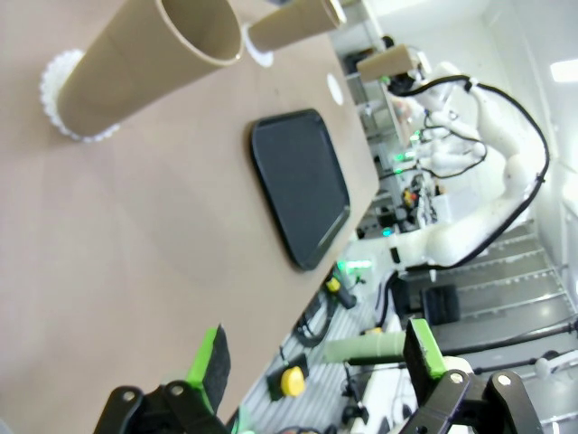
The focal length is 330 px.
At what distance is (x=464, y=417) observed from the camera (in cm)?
8.6

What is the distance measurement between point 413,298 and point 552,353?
2.209 m

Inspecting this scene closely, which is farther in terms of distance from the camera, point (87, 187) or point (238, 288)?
point (238, 288)

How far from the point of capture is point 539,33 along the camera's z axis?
244.1 cm

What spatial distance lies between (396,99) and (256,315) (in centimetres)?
212.5

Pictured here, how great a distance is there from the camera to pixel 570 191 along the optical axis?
2.828m

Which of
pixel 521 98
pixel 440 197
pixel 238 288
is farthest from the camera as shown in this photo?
pixel 521 98

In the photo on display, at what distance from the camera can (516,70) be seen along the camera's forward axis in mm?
3364

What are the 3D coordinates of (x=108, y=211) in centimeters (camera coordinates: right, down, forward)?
(-16.1, -1.0, 26.8)

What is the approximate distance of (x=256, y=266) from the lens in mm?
443

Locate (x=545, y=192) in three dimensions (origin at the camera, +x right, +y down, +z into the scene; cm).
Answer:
(351.8, -41.3, 352.4)

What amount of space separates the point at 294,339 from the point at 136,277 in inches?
21.52

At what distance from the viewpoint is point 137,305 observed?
275mm

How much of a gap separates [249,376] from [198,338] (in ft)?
0.320

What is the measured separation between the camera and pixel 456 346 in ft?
10.851

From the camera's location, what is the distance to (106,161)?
27.2 centimetres

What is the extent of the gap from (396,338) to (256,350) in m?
0.494

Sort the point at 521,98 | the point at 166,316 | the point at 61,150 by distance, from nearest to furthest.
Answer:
the point at 61,150 < the point at 166,316 < the point at 521,98

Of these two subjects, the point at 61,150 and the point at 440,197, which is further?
the point at 440,197

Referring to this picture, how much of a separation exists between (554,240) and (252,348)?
15.764 ft

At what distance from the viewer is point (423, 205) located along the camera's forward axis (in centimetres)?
252.5

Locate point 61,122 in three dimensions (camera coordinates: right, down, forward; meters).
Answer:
(-0.196, -0.087, 0.231)

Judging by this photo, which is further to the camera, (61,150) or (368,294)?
(368,294)
